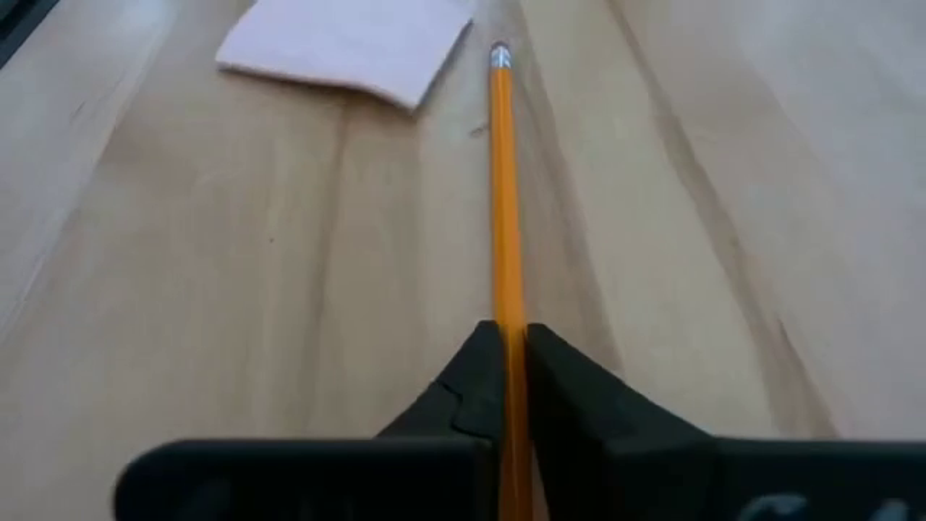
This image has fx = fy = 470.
The gap between the jaw tips and the pencil at (502, 204) is about 3.6 centimeters.
